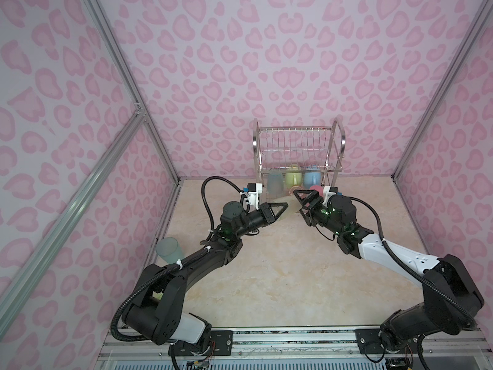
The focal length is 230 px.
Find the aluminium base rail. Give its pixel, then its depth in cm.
(251, 343), 75.9 cm
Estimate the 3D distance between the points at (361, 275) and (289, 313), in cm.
31.9
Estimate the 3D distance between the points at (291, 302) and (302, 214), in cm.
32.4
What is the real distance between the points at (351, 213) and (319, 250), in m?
0.38
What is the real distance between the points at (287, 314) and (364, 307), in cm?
28.1
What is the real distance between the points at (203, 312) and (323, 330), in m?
0.42
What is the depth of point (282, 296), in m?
0.85
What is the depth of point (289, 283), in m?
0.88
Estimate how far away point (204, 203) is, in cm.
69.3
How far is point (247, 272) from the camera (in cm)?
90.6
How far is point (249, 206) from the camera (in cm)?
73.3
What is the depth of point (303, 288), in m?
0.86
